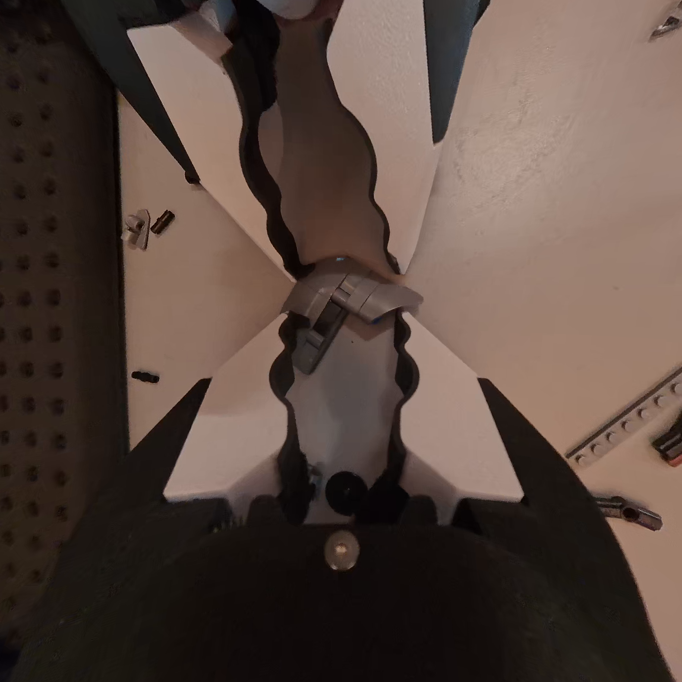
From the viewpoint of this photo, the surface at 418,209 is 11.4 cm away.
The z-distance from the camera to the surface at 645,26 is 12.7 cm.
Seen from the camera, the surface at 34,642 lies at a depth of 4.3 cm.
Along the camera's viewing axis, the surface at 636,360 is 13.1 cm out.
The image puts the surface at 589,276 at a depth of 13.4 cm.
